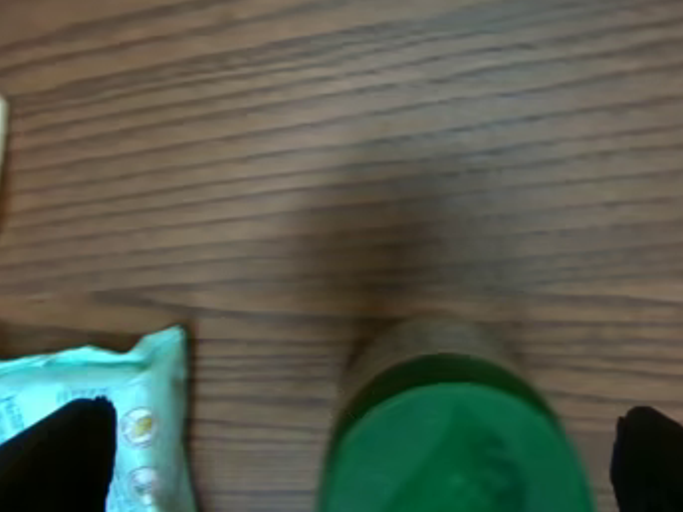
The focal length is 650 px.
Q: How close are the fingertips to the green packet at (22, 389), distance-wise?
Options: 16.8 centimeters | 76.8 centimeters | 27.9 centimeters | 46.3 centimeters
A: 16.8 centimeters
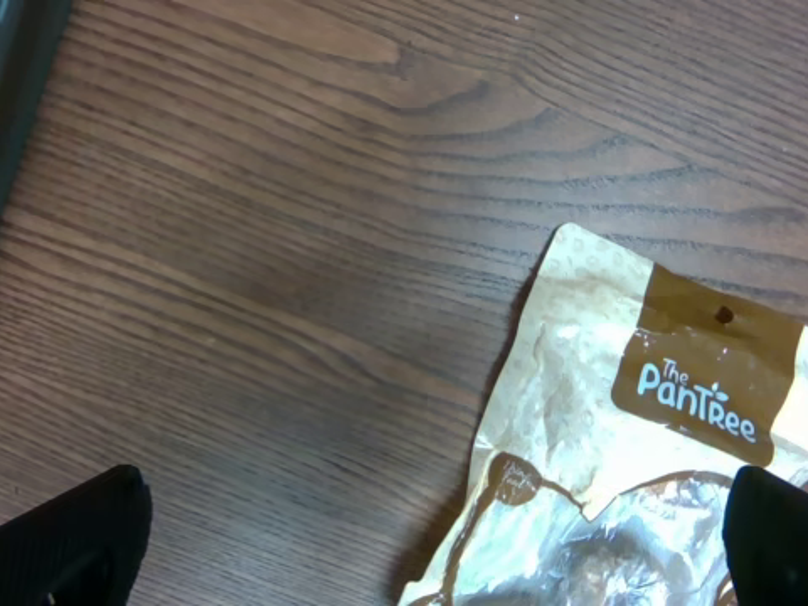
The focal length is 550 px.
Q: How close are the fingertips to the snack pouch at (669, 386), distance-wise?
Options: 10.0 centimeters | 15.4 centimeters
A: 15.4 centimeters
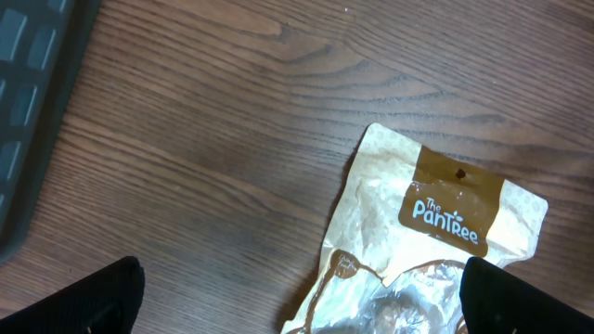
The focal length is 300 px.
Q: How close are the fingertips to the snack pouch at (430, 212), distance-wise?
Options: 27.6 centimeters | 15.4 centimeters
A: 15.4 centimeters
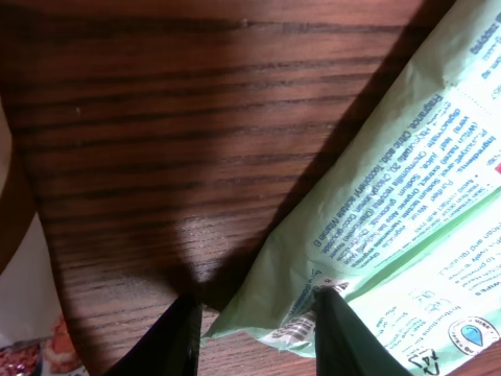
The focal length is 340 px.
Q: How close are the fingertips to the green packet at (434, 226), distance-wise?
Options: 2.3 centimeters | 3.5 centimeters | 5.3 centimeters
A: 5.3 centimeters
